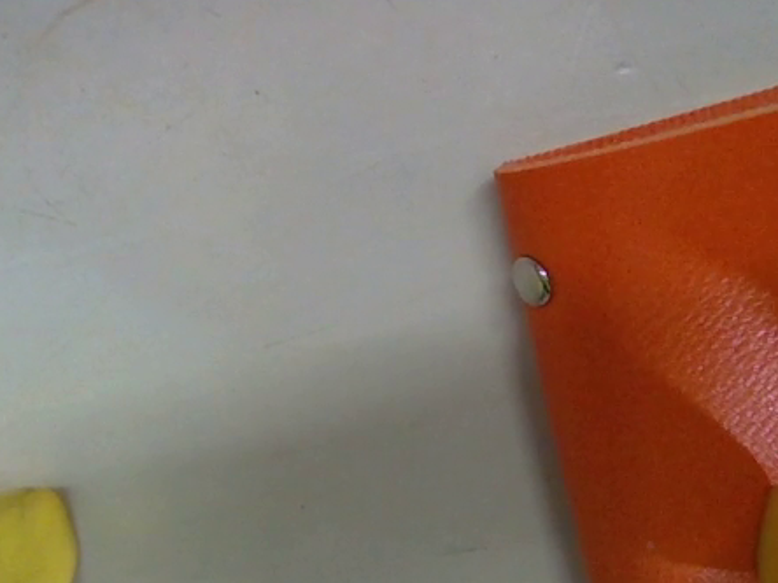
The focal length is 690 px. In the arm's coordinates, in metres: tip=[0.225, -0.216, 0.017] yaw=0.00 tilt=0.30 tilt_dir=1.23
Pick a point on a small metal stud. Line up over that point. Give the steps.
Small metal stud: pixel (531, 280)
Where the gripper would land: (405, 508)
Offset right in the picture ≈ 0.015 m
Offset up in the picture ≈ 0.034 m
Picture right, in the arm's axes = (cos(yaw), sin(yaw)) = (cos(0.00), sin(0.00)) = (1.000, 0.000)
Picture up, in the arm's axes = (-sin(yaw), cos(yaw)) = (0.000, 1.000)
Move = offset right × picture right + offset up × picture up = 0.015 × (1.000, 0.000) + 0.034 × (0.000, 1.000) = (0.015, 0.034) m
Target = tip + move = (0.225, -0.216) + (0.015, 0.034) = (0.240, -0.182) m
Distance to move = √(0.015² + 0.034²) = 0.037 m
Lined up already (within 0.02 m)? 0.037 ≥ 0.02, so no
